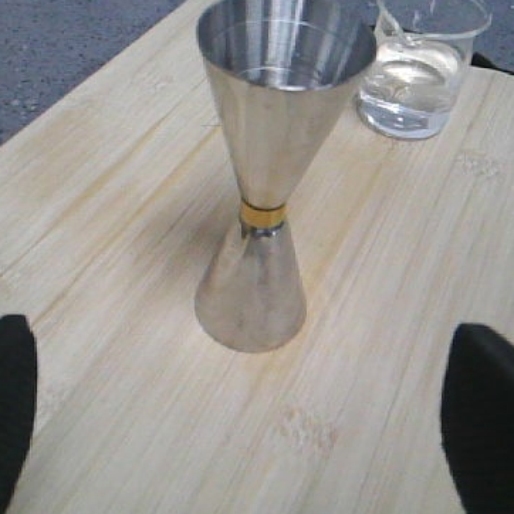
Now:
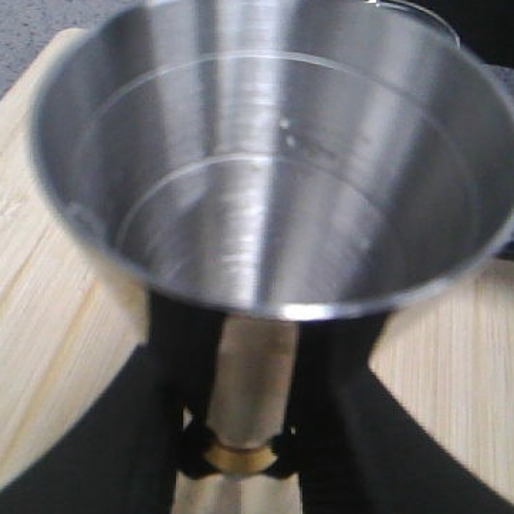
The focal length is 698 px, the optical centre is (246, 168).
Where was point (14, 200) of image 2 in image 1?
[163, 80]
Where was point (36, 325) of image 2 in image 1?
[165, 153]
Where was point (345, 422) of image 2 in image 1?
on the gripper
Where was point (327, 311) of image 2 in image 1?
moved
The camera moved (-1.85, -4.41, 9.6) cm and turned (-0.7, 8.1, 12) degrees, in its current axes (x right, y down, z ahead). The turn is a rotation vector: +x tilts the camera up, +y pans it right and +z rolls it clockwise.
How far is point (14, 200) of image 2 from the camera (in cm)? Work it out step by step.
In image 1: (163, 80)
Lens distortion: small
Without the rotation = (163, 80) rotated by (0.7, -8.1, -12) degrees = (43, 99)
Shift in y = 99 - 200 = -101 px
Pixels from centre = 99 - 168 = -69 px
Depth = (focal length * move down - pixels from centre * move ahead) / shift = (698 * (-4.41) - (-69) * 9.6) / (-101) = (-3078.18 - (-662.4)) / (-101) = -2415.78 / (-101) = 23.9 cm
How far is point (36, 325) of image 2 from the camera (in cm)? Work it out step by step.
In image 1: (165, 153)
Lens distortion: small
Without the rotation = (165, 153) rotated by (0.7, -8.1, -12) degrees = (61, 172)
Shift in y = 172 - 325 = -153 px
Pixels from centre = 172 - 168 = 4 px
Depth = (focal length * move down - pixels from centre * move ahead) / shift = (698 * (-4.41) - 4 * 9.6) / (-153) = (-3078.18 - 38.4) / (-153) = -3116.58 / (-153) = 20.4 cm
